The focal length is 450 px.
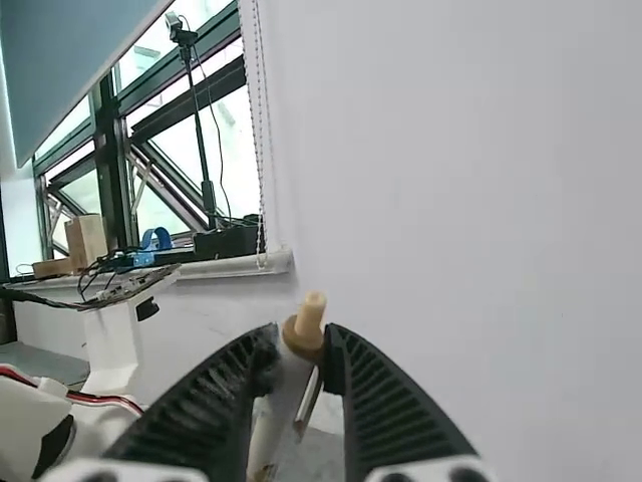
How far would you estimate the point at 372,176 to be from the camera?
578 millimetres

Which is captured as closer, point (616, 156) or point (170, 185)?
point (616, 156)

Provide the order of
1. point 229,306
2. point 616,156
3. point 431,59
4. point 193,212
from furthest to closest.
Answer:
point 193,212 > point 229,306 > point 431,59 > point 616,156

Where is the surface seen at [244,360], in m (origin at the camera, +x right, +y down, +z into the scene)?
(-0.021, 0.028, 0.108)

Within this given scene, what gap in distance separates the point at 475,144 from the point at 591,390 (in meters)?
0.266

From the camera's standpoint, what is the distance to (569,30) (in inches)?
16.31

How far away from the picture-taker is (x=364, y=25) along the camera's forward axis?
1.867 feet

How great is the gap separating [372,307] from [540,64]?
1.109 feet

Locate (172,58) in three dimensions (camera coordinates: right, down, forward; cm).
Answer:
(-38.8, -44.8, 111.3)

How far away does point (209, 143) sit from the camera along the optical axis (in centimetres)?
102.3

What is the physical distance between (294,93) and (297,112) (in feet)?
0.094

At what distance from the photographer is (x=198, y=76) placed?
1.030 meters

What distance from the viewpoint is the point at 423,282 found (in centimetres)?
54.1

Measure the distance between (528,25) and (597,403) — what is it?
1.194 feet

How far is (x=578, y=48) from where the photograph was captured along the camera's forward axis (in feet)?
1.349

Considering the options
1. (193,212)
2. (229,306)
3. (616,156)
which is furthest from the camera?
(193,212)

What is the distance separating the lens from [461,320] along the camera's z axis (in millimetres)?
512

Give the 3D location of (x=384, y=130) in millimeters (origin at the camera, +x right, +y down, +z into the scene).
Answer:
(67, -138, 559)

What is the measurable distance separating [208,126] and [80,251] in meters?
0.642

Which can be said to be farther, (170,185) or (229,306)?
(170,185)

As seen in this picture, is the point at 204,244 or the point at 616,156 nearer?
the point at 616,156

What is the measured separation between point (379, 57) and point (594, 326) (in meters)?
0.380

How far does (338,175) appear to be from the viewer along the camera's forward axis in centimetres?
61.7
